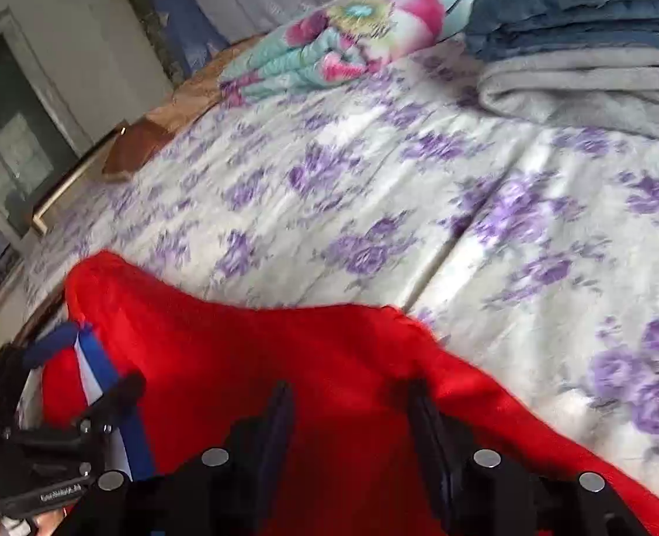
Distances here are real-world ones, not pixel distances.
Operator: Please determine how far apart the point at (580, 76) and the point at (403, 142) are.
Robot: Approximately 14.3 centimeters.
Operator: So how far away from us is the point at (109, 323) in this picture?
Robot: Approximately 20.3 centimeters.
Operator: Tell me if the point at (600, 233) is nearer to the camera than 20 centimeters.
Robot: Yes.
